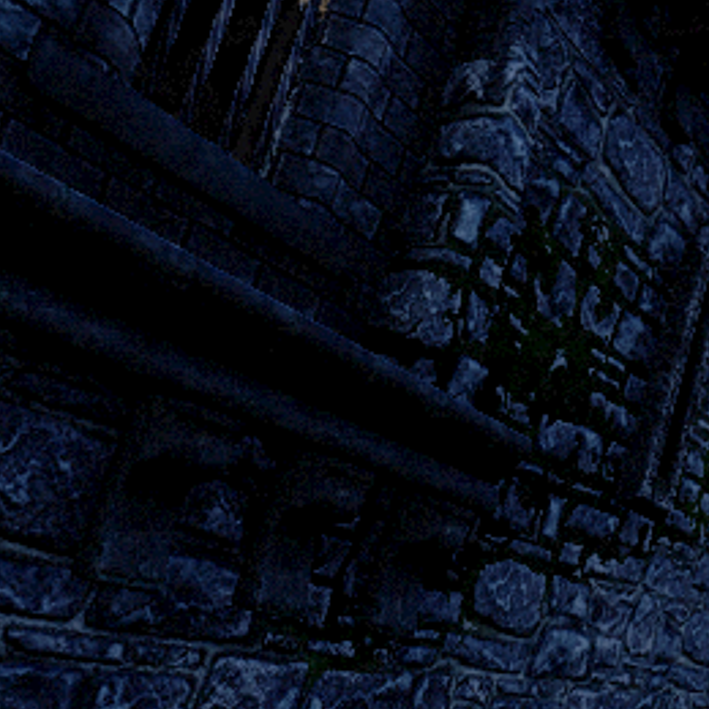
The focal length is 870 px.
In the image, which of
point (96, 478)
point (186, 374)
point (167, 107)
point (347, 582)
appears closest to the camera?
point (186, 374)

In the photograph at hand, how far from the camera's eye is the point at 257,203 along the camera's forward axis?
4974 millimetres

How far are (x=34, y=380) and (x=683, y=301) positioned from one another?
5.42 metres

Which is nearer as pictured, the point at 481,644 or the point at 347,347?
the point at 347,347

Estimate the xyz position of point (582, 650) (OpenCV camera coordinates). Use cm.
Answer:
(189, 247, 683)

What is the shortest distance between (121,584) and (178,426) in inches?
28.8

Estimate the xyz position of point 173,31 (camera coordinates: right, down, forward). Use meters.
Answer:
(-0.85, -1.60, 4.94)

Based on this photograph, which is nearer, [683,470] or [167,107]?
[683,470]

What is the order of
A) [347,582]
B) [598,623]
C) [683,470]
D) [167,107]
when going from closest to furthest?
[347,582] → [598,623] → [683,470] → [167,107]

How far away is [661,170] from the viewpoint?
7138 millimetres

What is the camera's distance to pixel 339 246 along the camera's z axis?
5.35 metres

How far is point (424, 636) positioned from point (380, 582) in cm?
79

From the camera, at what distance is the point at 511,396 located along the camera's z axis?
6015mm

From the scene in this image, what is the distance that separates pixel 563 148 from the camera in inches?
245

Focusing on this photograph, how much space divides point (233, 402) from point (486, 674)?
3.25 metres

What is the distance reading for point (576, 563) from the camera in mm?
6691

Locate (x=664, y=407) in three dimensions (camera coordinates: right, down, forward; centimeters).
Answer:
(268, 46, 719)

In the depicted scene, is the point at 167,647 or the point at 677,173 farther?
the point at 677,173

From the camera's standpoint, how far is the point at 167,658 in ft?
14.4

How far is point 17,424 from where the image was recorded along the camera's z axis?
155 inches

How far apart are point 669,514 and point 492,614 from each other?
2.38 metres

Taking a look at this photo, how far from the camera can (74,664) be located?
4.11 metres

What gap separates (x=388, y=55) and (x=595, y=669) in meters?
5.03
